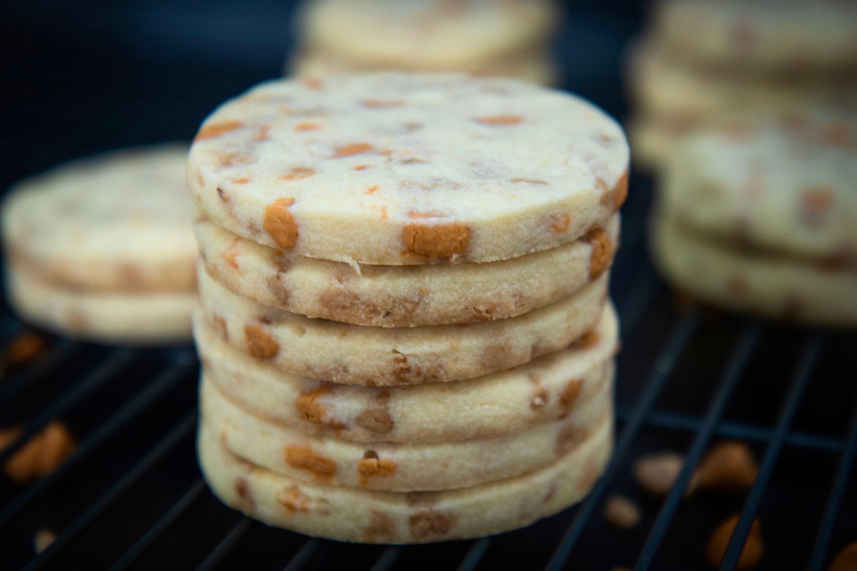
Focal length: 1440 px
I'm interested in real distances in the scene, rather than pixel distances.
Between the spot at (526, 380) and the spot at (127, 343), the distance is 9.7 cm.
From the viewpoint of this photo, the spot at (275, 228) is 18.7 cm away.
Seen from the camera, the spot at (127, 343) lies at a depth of 26.6 cm.
